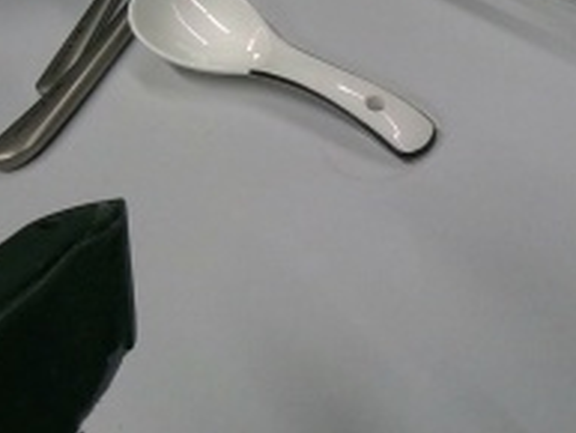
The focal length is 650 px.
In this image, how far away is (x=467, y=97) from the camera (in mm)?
205

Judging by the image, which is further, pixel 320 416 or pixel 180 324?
pixel 180 324

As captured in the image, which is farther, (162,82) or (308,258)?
(162,82)

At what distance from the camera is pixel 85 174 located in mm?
231

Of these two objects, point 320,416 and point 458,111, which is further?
point 458,111

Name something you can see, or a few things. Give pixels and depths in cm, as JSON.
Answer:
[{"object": "knife", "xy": [76, 85], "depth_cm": 25.8}]

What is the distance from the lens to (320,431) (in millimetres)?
151

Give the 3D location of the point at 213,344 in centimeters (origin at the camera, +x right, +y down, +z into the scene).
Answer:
(-1.9, 3.3, 17.4)

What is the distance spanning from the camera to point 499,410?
14.1 centimetres

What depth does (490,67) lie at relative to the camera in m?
0.21

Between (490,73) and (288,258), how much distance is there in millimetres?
93

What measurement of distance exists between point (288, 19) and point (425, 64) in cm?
6.7

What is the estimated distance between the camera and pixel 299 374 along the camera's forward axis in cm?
16.2

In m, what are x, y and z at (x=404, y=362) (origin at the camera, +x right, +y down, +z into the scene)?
(0.028, 0.035, 0.155)

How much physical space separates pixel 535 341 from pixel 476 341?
0.01m

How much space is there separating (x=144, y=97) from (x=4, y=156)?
0.171 feet

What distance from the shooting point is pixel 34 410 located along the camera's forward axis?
7.0cm

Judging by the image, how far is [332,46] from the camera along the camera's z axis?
0.789ft
